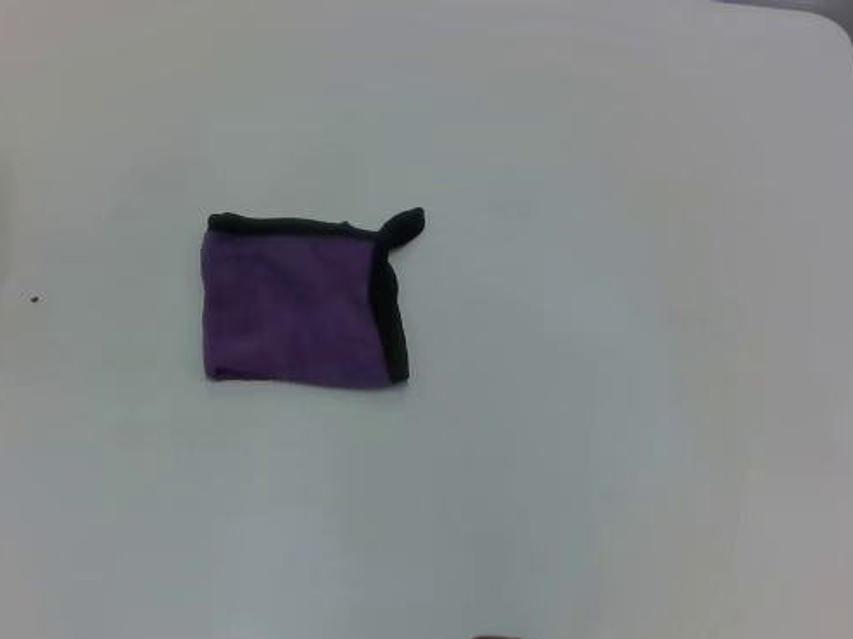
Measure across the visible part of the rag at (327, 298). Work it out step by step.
Real span ~ 10.9 cm
Edge pixels: (204, 298), (398, 298)
Apparent span = 398 - 204 = 194 px
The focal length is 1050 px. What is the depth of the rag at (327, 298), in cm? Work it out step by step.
Distance = focal length * real span / apparent span = 1050 * 10.9 / 194 = 59.0 cm
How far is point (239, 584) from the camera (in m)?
0.51
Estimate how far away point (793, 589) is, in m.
0.52
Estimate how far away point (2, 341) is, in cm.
57.5
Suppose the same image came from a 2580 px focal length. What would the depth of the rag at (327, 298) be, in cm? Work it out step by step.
Distance = focal length * real span / apparent span = 2580 * 10.9 / 194 = 145.0 cm
